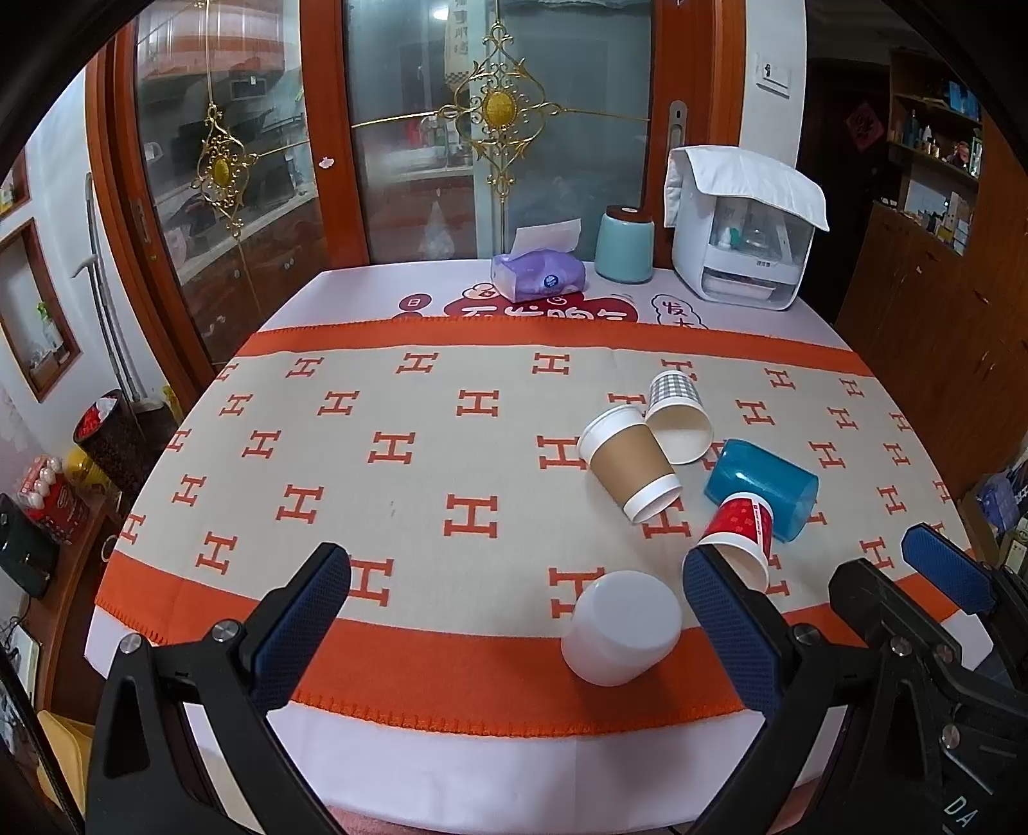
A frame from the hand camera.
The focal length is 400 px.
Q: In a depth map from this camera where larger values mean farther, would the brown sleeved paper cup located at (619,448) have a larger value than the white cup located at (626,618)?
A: Yes.
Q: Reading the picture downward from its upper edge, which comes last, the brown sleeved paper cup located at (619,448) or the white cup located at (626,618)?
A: The white cup.
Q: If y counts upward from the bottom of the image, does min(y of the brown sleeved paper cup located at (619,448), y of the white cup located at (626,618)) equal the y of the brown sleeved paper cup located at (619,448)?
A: No.
